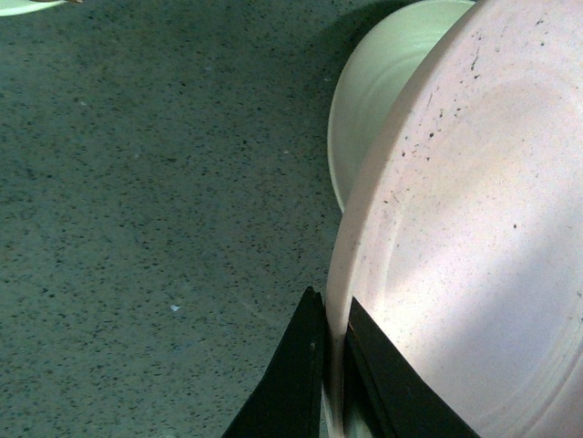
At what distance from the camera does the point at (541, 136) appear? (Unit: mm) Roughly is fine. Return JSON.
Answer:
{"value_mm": 143}
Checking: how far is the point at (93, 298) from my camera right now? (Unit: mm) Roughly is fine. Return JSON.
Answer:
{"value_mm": 224}
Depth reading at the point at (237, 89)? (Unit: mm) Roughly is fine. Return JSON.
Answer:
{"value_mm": 250}
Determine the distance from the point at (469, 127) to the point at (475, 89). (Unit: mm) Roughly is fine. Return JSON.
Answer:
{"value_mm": 12}
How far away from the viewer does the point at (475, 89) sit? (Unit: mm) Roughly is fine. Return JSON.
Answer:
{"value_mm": 116}
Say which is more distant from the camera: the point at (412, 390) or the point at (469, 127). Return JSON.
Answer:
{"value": "point at (469, 127)"}
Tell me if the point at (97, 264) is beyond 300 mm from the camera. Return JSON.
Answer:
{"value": false}
